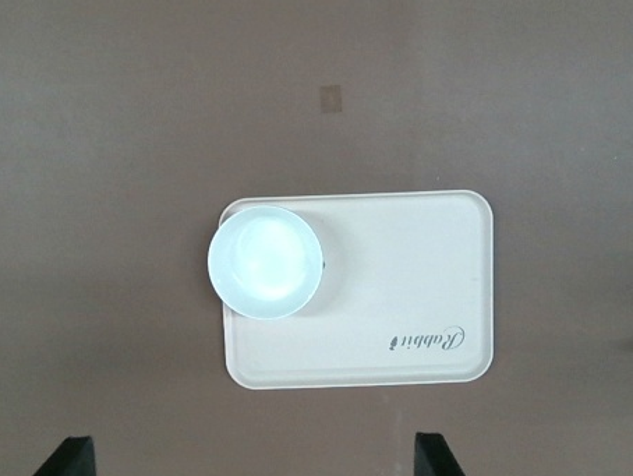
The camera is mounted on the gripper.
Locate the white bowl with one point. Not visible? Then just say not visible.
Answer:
(267, 261)
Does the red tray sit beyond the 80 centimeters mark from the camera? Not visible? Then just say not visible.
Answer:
not visible
